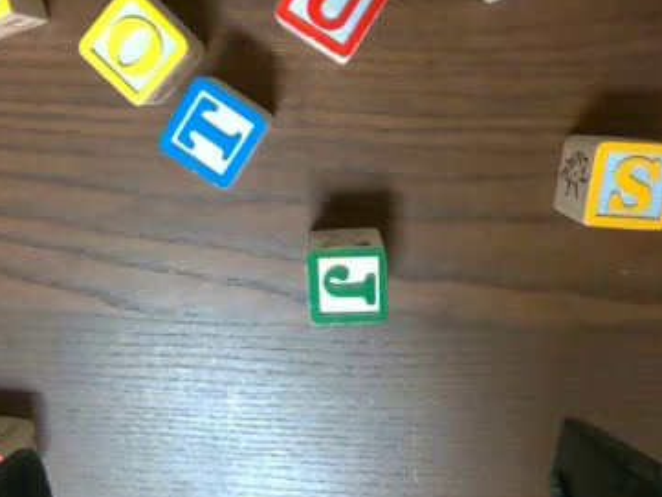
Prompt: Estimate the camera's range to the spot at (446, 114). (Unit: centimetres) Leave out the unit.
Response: 24.0

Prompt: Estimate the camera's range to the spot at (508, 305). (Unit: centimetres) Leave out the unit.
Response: 26.1

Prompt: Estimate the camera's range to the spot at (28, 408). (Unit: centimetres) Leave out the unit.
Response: 27.3

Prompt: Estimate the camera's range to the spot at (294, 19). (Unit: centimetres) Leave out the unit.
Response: 20.2

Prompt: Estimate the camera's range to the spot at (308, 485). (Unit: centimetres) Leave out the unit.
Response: 28.4

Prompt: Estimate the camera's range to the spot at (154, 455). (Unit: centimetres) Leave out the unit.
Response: 28.0

